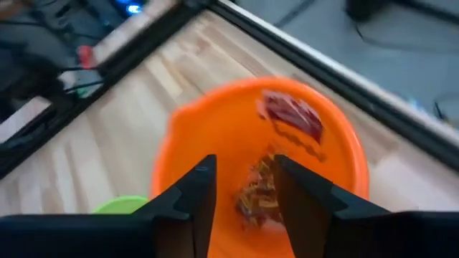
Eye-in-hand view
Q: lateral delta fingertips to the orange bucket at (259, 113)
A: right: 0.8 in
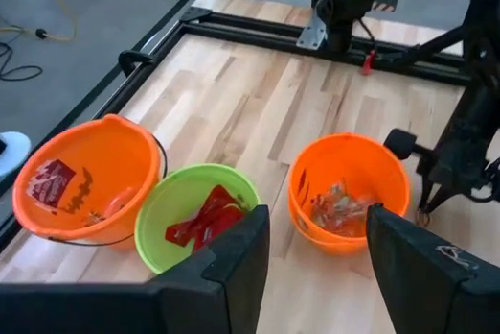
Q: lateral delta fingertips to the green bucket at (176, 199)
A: left: 6.5 in
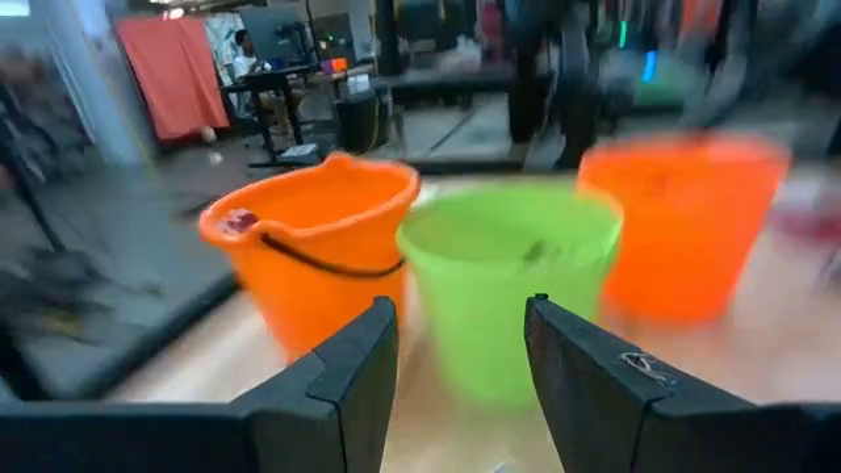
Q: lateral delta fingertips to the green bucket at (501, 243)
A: right: 2.2 in
